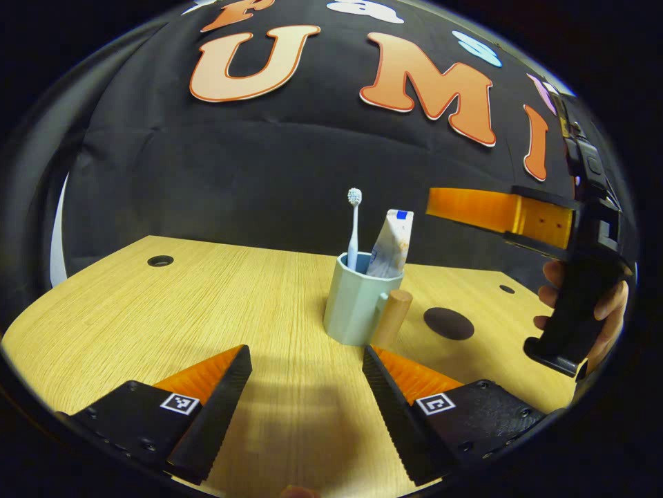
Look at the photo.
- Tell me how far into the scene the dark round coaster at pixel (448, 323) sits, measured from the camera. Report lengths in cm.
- Looks like 31.8 centimeters.
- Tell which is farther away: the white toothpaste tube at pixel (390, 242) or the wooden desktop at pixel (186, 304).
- The wooden desktop is more distant.
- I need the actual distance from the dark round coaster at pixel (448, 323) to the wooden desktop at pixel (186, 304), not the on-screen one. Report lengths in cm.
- Around 41.9 centimeters.
